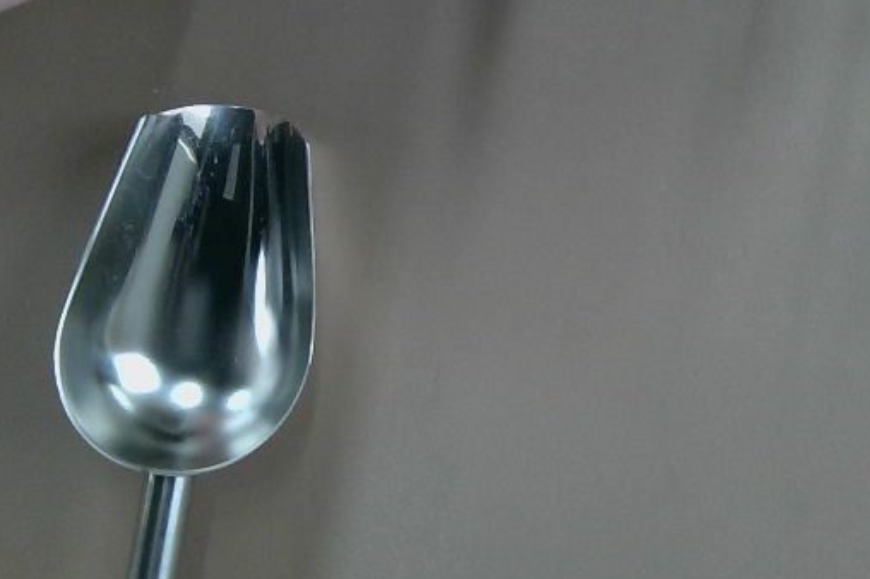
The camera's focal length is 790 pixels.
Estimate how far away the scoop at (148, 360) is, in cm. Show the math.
Physical size ≈ 9.4 cm
Endpoints: (58, 327), (288, 413)
Apparent size = sqrt((288 - 58)^2 + (413 - 327)^2) = 246 px
Depth = focal length * physical size / apparent size = 790 * 9.4 / 246 = 30.2 cm
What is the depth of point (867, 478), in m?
0.344
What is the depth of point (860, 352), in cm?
34.2
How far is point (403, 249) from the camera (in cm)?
33.9
